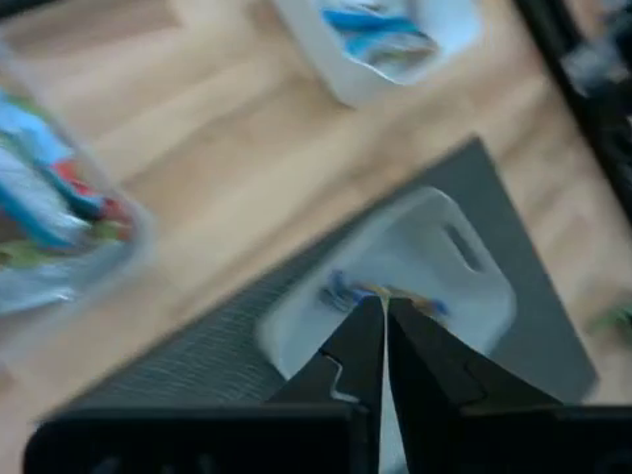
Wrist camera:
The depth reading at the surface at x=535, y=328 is 19.0 inches.
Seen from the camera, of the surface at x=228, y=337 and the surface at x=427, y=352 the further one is the surface at x=228, y=337.
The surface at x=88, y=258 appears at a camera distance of 11.4 inches.
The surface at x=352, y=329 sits 3.3 inches from the camera.
